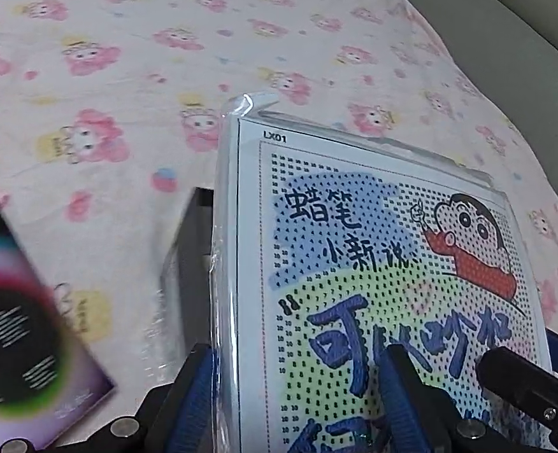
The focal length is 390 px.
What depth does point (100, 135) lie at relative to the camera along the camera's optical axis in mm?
374

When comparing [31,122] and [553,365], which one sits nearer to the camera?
[553,365]

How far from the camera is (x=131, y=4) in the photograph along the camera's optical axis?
572 millimetres

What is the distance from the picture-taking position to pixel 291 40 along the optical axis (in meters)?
0.714

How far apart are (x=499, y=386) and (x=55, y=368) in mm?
249

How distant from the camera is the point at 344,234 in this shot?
135 mm

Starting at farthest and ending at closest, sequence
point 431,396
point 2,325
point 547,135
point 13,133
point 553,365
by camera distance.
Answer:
point 547,135 → point 13,133 → point 2,325 → point 553,365 → point 431,396

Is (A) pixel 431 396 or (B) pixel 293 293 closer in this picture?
(A) pixel 431 396

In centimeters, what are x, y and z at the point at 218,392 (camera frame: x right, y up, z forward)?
(-1.7, -4.5, 10.0)

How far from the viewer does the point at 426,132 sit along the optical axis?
0.628m

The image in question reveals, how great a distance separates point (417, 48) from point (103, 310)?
940mm

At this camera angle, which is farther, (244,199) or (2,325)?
(2,325)

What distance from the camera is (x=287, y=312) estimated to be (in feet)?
0.375

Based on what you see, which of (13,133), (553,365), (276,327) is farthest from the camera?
(13,133)

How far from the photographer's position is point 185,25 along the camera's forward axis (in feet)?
1.971

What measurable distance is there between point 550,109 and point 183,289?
0.887 meters

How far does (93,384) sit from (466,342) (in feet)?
0.739

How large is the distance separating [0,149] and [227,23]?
51.0cm

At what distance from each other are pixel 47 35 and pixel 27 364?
44.8 cm

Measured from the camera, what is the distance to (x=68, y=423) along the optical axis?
0.200m

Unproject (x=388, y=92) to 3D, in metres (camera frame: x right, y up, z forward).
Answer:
(0.198, 0.248, 0.669)

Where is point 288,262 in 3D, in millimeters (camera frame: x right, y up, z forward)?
(3, -11, 121)

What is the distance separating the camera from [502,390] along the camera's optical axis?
12.0 cm
